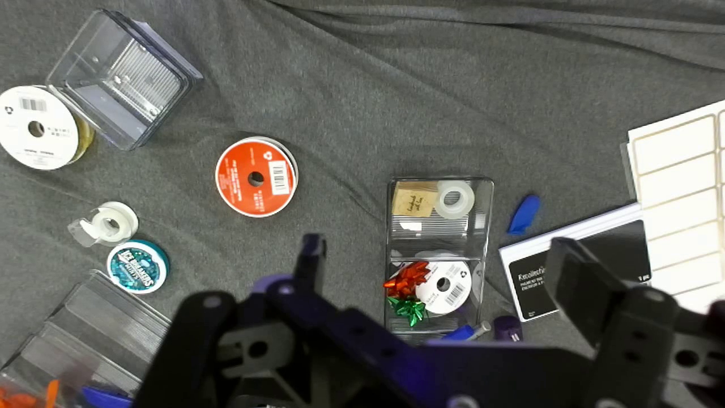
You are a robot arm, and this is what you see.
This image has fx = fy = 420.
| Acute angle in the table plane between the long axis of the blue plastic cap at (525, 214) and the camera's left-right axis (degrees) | 72 |
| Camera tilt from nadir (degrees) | 19 |
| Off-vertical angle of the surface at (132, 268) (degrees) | 87 |
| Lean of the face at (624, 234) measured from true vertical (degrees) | 88 |
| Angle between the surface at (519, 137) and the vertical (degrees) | 90 |
